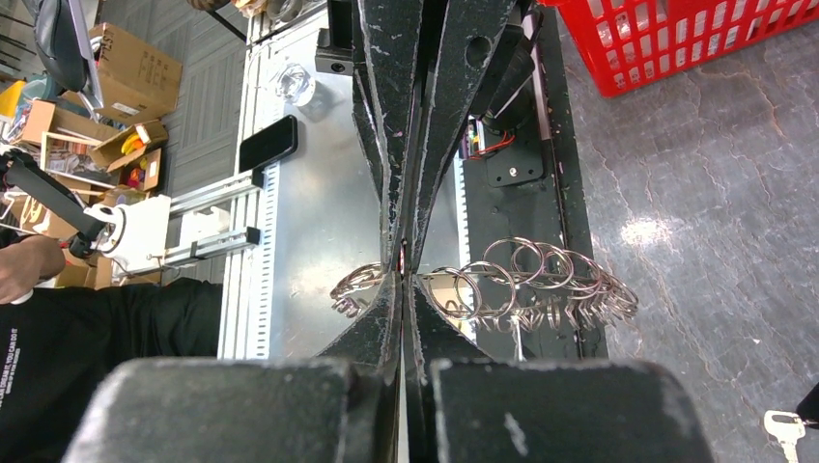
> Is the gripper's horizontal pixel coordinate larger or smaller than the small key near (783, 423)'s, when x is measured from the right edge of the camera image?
larger
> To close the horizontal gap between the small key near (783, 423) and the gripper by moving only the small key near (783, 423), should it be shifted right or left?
left
